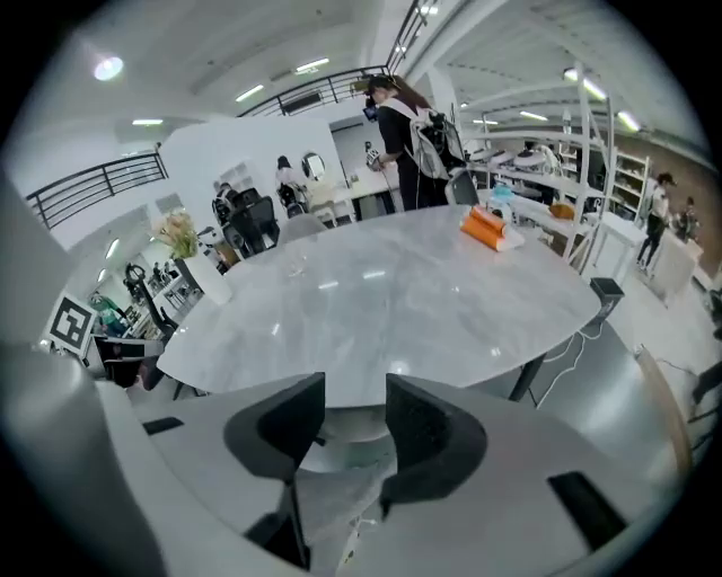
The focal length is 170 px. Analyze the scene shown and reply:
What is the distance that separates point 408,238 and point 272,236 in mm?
1845

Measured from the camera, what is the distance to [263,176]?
2.757m

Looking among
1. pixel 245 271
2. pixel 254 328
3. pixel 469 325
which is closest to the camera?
pixel 469 325

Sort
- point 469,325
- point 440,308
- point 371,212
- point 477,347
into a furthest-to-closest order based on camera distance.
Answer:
point 371,212 > point 440,308 > point 469,325 > point 477,347

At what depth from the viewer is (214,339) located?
34.5 cm

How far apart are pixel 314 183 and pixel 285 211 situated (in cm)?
84.7

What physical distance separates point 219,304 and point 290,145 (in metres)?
3.604

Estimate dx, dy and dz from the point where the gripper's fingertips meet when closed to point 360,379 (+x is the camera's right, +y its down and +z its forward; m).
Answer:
(0.013, 0.060, 0.098)

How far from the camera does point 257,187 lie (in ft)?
9.358

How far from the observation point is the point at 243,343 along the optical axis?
1.026ft

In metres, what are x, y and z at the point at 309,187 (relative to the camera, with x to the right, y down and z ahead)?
(-0.933, -2.108, 3.074)

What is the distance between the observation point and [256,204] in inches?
61.70

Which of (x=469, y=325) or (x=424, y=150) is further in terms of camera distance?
(x=424, y=150)

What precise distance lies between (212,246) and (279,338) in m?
4.312

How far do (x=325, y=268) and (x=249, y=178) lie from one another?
12.340 feet

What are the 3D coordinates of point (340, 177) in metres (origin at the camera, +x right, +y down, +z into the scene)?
(-0.314, -2.293, 3.035)

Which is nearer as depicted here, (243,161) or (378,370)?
(378,370)

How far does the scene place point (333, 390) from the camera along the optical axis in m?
0.201

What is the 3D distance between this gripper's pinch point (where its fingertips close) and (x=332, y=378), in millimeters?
129

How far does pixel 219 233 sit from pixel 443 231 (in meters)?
4.748

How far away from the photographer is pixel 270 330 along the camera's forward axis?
0.321m

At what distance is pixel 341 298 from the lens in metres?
0.340

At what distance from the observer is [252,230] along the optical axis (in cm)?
167.1

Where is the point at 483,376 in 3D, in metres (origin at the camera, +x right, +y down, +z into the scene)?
(0.150, 0.101, 0.160)

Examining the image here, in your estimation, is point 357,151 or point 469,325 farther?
point 357,151

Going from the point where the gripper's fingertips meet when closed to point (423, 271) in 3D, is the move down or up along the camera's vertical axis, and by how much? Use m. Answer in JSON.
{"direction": "up", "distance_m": 0.095}

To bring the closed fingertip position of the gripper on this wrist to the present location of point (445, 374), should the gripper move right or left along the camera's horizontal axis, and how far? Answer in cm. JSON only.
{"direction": "right", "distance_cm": 11.4}
